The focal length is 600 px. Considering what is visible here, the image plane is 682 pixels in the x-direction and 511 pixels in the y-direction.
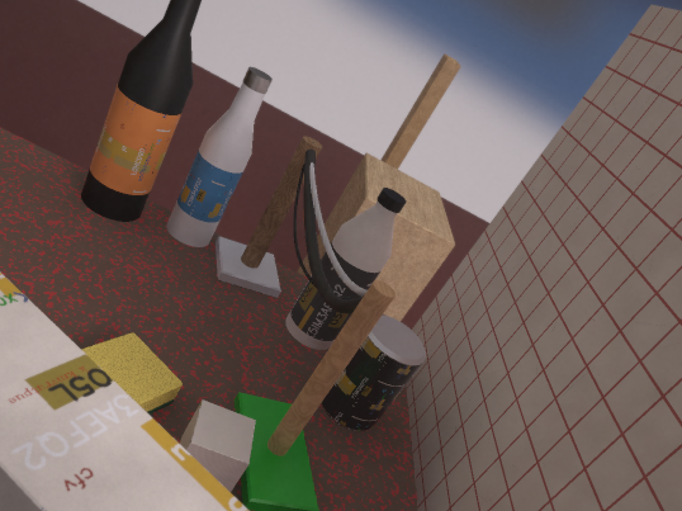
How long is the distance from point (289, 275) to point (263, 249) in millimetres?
89

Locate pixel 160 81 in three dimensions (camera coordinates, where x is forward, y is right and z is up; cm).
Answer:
(66.2, -19.7, 18.8)

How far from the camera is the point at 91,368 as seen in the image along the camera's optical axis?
9.85 inches

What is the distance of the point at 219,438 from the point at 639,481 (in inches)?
11.96

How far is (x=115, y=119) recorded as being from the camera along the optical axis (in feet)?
2.252

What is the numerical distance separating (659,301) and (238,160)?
0.476 metres

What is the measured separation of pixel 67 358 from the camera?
248 mm

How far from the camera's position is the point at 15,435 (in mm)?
208

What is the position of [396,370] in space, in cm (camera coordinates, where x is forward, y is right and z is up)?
(59.7, 5.4, -11.5)

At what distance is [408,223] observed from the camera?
82.34 inches

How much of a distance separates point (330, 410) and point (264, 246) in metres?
0.237

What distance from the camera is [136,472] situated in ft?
0.721

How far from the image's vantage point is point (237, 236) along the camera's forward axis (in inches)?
110.27

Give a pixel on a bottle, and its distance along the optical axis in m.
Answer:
[358,260], 0.672 m

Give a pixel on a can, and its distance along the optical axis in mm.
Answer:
[374,375], 601 mm

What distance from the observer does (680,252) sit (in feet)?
1.550
